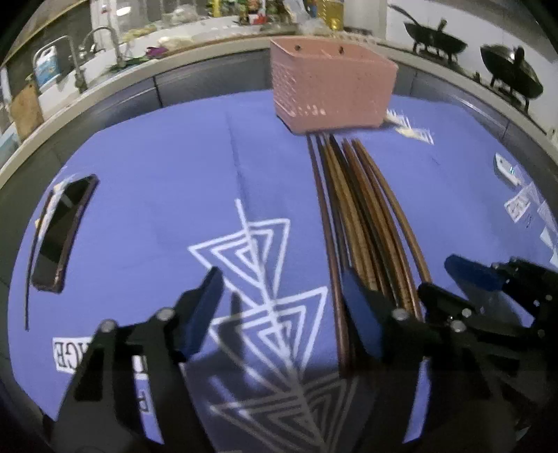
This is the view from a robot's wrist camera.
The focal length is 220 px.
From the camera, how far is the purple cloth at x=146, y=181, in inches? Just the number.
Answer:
8.2
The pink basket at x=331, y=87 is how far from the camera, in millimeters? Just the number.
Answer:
212
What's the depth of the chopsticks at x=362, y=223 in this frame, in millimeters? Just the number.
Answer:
170
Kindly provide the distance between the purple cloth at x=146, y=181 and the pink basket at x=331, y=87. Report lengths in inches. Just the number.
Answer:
9.4
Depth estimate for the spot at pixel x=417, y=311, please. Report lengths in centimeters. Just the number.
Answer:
12.5
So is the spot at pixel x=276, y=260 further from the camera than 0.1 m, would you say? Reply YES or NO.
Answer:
YES
